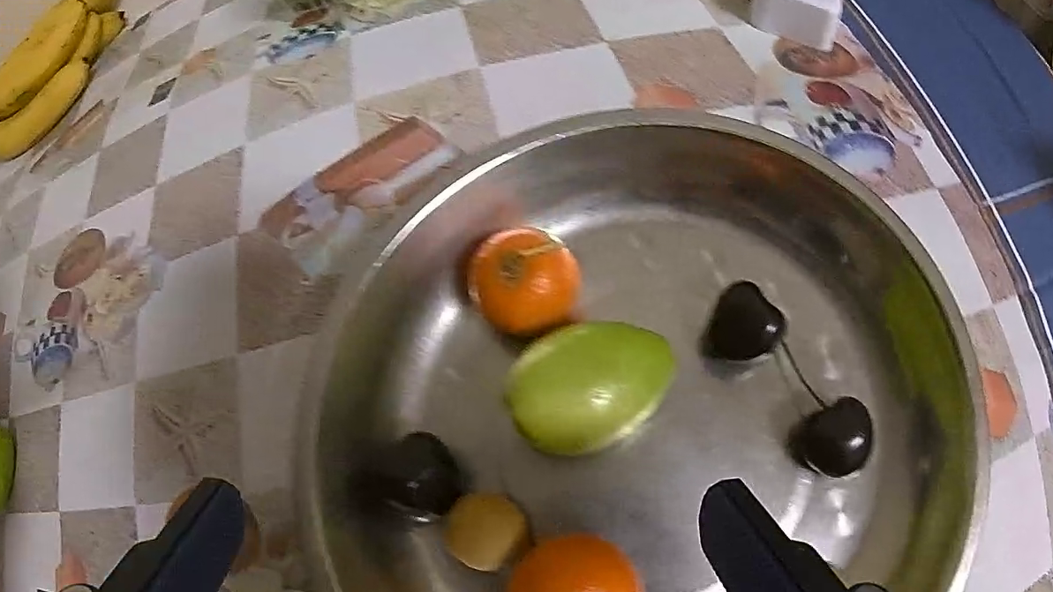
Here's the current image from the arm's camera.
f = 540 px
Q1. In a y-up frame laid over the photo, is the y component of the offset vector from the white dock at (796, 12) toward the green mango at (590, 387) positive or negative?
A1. Negative

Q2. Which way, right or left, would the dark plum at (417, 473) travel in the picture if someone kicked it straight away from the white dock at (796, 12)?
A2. Left

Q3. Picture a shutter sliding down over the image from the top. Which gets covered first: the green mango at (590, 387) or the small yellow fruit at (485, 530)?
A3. The green mango

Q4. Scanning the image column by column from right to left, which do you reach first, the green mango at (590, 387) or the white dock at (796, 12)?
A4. The white dock

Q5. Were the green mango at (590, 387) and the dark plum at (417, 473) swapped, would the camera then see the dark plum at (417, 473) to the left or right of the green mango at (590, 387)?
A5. Right

